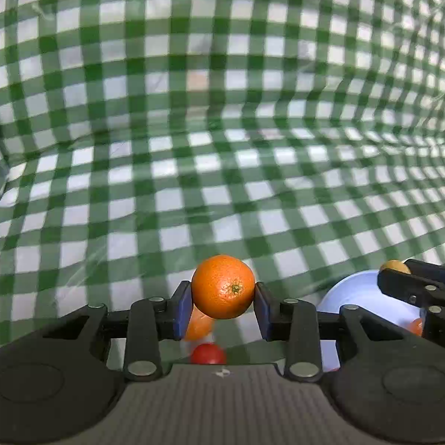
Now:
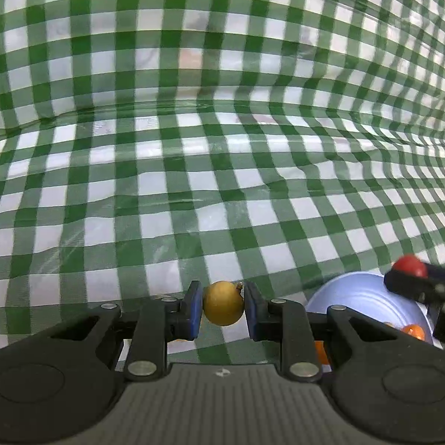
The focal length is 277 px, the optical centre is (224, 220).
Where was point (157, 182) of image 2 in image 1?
[173, 198]
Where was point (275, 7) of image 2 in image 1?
[272, 25]
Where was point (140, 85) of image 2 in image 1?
[152, 108]
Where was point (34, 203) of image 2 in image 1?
[58, 222]
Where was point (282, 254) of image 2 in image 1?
[294, 259]
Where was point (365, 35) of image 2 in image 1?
[360, 43]
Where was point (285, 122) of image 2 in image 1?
[290, 135]
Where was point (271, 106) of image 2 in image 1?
[276, 120]
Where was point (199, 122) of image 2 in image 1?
[209, 141]
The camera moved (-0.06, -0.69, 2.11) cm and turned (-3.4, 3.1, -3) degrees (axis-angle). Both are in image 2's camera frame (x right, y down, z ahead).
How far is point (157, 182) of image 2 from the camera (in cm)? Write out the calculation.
Same point in image 1: (173, 198)
Lens distortion: small
Without the rotation = (173, 198) rotated by (3.4, -3.1, 3) degrees = (159, 178)
Parallax in y = 178 - 182 = -4 px, too small to triangulate
Depth: about 31.5 cm
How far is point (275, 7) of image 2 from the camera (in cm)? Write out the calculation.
Same point in image 1: (272, 25)
Lens distortion: too large to triangulate
Depth: about 30.6 cm
